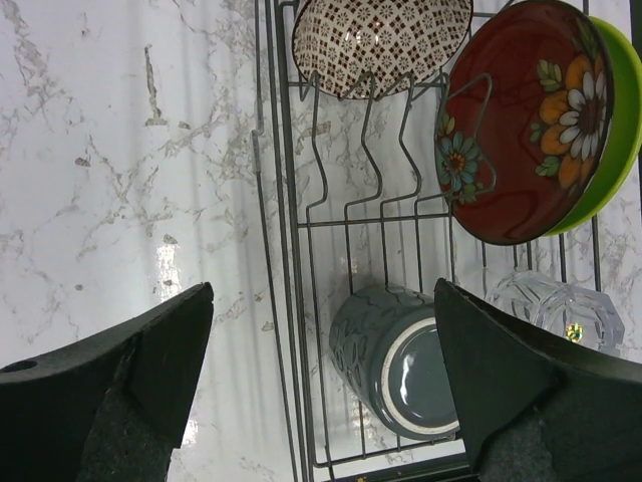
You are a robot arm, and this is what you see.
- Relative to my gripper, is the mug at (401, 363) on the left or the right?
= right
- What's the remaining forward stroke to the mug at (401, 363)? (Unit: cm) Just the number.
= 1
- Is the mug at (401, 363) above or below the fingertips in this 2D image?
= below
